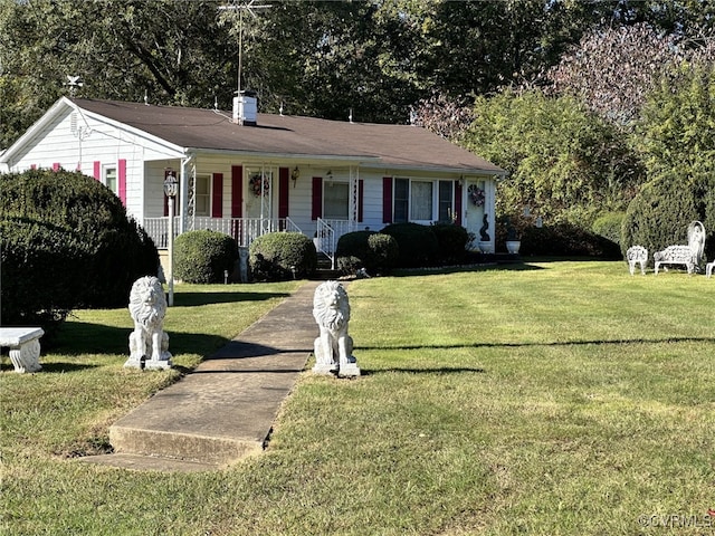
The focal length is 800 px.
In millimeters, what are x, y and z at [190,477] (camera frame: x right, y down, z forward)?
(-954, 1196, 4543)

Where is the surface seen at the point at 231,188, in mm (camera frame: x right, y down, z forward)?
(-3332, -2117, 21094)

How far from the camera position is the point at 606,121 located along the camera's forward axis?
1110 inches

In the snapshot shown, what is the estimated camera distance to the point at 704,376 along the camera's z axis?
276 inches

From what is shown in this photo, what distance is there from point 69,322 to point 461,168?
15.5 m

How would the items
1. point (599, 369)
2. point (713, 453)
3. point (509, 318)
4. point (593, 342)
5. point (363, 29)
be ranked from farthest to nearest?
1. point (363, 29)
2. point (509, 318)
3. point (593, 342)
4. point (599, 369)
5. point (713, 453)

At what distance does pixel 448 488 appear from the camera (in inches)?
167

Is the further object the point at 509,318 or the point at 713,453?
the point at 509,318

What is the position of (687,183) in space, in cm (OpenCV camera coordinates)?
(836, -213, 2014)

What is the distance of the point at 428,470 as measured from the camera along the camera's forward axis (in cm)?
451

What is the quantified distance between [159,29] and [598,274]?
64.6 feet

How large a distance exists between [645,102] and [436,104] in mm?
9898

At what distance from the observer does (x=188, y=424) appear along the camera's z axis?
17.7ft

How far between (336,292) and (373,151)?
17.3 m

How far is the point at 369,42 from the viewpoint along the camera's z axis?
34.7m

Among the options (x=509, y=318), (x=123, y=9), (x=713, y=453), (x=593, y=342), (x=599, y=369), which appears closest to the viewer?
(x=713, y=453)

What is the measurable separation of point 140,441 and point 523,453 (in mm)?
2466

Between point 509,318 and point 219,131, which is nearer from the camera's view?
point 509,318

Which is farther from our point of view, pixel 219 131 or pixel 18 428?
pixel 219 131

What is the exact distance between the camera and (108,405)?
6.11 m

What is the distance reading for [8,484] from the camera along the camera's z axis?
4430 millimetres

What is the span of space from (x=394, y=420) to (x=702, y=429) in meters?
2.05

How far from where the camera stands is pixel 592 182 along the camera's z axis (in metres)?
28.1
